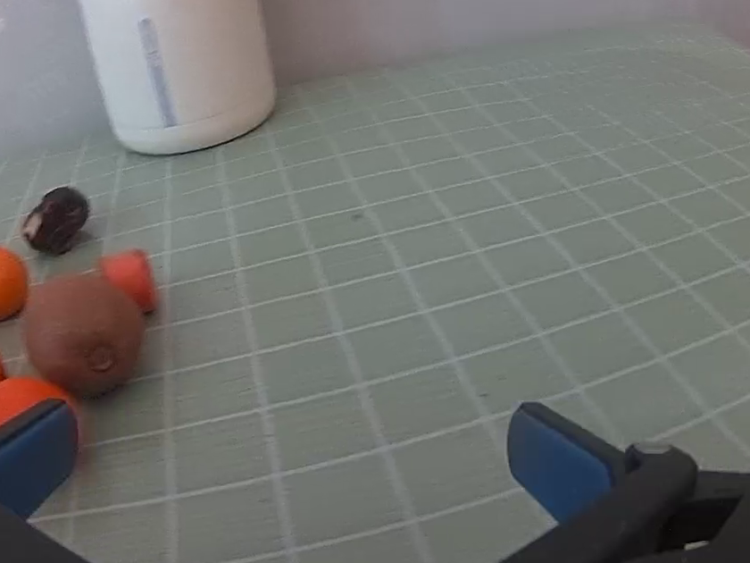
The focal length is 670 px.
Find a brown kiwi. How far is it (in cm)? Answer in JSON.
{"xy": [85, 326], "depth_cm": 23.3}
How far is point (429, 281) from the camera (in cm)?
28.1
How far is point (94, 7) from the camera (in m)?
0.413
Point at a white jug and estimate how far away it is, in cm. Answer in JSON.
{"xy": [169, 3], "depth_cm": 39.8}
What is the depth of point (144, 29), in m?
0.402
